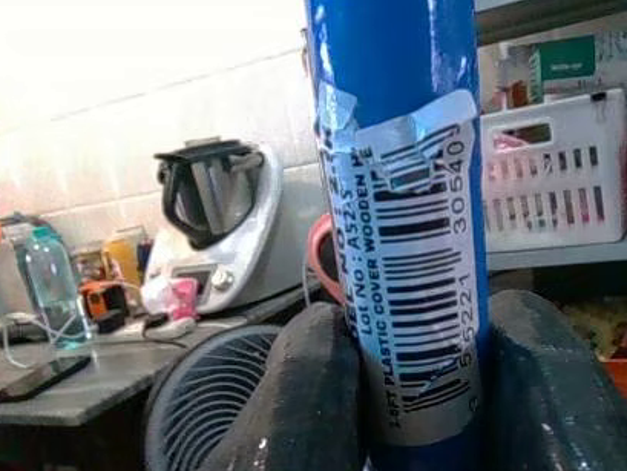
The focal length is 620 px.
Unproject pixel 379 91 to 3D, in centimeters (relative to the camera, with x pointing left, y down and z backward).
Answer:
(-0.7, -1.5, -6.7)

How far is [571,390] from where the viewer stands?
65 millimetres

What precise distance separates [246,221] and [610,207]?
0.845 meters

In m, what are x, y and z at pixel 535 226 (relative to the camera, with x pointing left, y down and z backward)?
(-0.317, -0.013, -0.861)

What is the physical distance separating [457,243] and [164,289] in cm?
140.4

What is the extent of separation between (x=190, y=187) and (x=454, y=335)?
1374mm

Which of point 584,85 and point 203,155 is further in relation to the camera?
point 203,155

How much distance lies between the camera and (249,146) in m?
1.414

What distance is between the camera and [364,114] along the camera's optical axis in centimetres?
6.8

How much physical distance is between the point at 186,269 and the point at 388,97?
140.6 cm

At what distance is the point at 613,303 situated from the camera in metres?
0.970

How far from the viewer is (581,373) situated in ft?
0.220

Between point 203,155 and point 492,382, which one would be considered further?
point 203,155

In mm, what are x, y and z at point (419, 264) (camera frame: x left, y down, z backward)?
(-12, 3, -70)

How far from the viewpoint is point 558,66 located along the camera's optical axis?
1068 millimetres

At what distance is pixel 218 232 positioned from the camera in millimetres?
1423

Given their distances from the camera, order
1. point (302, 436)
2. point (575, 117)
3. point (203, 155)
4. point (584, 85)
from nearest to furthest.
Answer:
point (302, 436), point (575, 117), point (584, 85), point (203, 155)

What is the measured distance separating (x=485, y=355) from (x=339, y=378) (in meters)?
0.020

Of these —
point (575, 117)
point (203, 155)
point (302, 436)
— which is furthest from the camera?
point (203, 155)

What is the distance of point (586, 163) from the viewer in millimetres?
804

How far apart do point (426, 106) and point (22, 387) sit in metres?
1.175

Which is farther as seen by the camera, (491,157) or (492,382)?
(491,157)

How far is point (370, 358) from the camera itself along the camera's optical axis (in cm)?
7.6
